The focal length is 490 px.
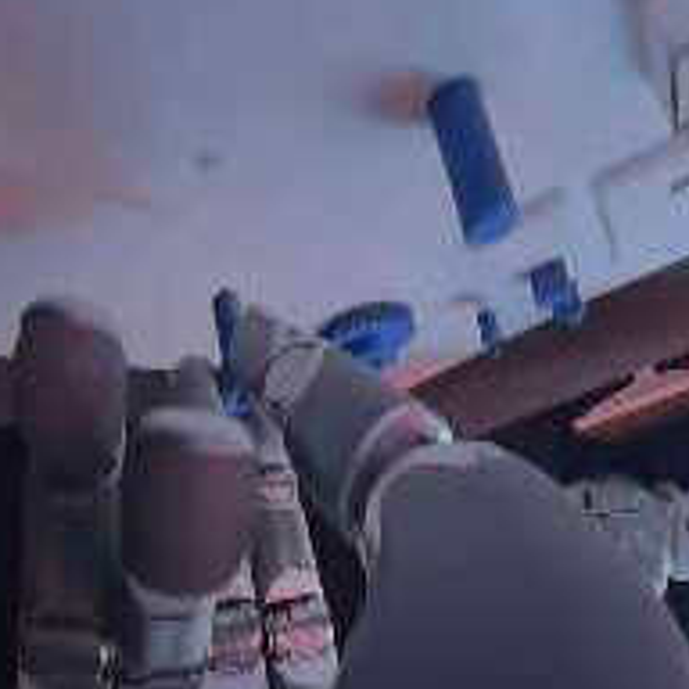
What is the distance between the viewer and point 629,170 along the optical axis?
0.672 feet

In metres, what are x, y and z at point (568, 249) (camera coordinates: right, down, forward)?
(0.125, -0.049, 0.262)

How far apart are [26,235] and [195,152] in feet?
0.203

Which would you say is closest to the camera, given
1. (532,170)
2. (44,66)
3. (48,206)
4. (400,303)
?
(44,66)

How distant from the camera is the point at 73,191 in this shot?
0.139 meters

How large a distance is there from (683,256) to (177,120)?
1.127ft

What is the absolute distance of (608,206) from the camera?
0.229 meters

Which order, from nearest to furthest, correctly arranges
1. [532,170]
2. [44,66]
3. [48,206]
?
[44,66] → [48,206] → [532,170]

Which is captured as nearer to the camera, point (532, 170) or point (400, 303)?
point (532, 170)

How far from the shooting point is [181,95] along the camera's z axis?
125 millimetres

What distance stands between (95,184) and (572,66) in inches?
6.02

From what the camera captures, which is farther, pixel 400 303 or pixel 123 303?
pixel 400 303

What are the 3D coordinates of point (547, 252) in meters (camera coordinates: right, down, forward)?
(0.113, -0.046, 0.264)

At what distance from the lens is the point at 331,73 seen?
0.440ft

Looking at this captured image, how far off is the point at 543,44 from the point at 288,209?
0.319 ft

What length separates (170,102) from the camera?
4.97 inches

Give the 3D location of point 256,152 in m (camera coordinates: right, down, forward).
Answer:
(-0.027, -0.049, 0.152)

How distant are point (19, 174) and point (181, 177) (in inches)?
1.93

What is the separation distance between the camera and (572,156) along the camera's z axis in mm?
192

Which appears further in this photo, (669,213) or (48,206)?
(669,213)

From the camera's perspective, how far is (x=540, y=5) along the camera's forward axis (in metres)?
0.127

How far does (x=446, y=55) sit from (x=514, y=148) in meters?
0.058

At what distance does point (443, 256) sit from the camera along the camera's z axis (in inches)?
9.64
